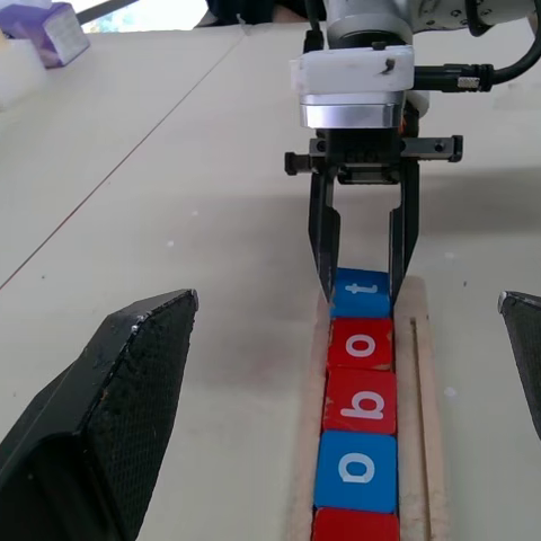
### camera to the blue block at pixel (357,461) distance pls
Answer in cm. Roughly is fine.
Somewhere near 18 cm.

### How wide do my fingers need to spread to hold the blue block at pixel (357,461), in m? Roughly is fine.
roughly 0.03 m

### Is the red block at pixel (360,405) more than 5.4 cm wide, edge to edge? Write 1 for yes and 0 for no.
0

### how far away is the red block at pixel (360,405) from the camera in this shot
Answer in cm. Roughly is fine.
The depth is 20 cm.

